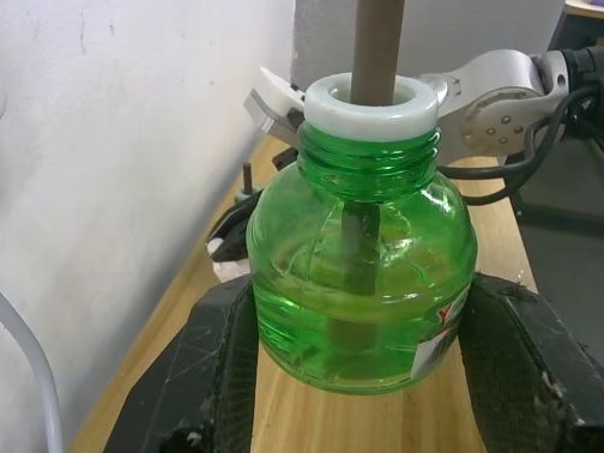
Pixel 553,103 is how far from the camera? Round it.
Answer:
27 cm.
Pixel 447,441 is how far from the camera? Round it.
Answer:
26 cm.
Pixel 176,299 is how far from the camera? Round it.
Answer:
36 cm.
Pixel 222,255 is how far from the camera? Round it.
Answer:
34 cm.
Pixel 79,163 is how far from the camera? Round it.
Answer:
28 cm.
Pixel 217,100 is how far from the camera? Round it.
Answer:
46 cm.
